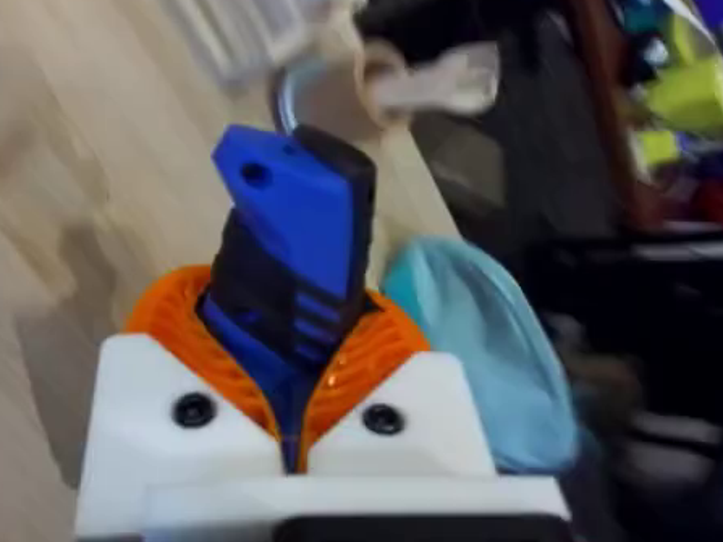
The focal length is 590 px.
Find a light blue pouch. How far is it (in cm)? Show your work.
Position in the image: (448, 283)
Opposite edges: (419, 239), (566, 466)
Apparent size = sqrt((566 - 419)^2 + (466 - 239)^2) = 270 px
Actual size ≈ 21.7 cm
Depth = focal length * actual size / apparent size = 590 * 21.7 / 270 = 47.4 cm
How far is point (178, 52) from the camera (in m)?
0.353
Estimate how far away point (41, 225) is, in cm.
28.7
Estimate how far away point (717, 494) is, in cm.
124.0
